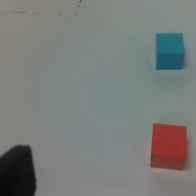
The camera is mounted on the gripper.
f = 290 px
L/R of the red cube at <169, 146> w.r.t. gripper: right
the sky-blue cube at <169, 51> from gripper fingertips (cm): 32
